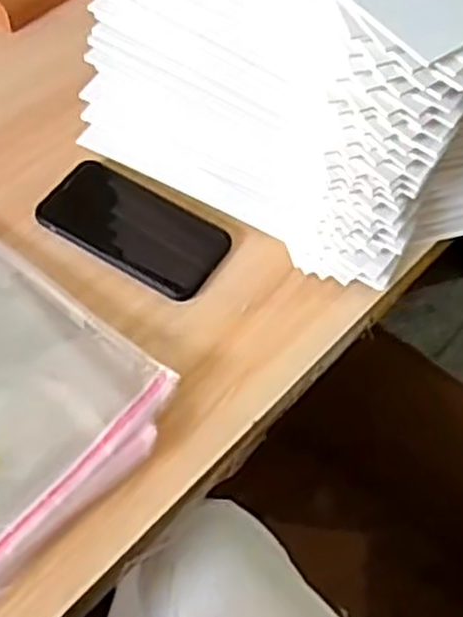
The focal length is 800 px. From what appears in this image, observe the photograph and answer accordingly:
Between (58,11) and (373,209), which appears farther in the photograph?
(58,11)

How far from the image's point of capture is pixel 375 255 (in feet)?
2.02

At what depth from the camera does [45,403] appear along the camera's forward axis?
566 mm

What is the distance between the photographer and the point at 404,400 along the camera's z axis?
3.655 ft

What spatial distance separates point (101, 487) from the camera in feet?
1.76

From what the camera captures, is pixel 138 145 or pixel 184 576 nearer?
pixel 184 576

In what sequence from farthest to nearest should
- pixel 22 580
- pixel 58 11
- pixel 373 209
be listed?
pixel 58 11 → pixel 373 209 → pixel 22 580

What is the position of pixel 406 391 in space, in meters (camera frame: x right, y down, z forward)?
(0.243, 0.115, 1.096)

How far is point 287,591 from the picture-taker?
590mm

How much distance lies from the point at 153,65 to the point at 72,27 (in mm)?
176

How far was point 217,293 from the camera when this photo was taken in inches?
24.65

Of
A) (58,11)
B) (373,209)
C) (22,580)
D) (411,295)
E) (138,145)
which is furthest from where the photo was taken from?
(411,295)

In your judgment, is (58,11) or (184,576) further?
(58,11)

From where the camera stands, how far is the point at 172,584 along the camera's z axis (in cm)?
60.7

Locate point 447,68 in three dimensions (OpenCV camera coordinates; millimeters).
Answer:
(125, -139, 456)

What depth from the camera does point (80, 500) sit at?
531 millimetres

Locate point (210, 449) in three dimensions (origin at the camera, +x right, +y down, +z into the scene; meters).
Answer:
(-0.015, 0.100, 0.567)

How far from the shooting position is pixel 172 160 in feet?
2.18

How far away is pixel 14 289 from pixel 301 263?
22.4 cm

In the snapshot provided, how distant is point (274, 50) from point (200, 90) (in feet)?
0.34

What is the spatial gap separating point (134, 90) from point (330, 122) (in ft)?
0.66

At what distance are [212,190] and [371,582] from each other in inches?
36.01

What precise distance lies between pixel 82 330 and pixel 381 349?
0.57 m
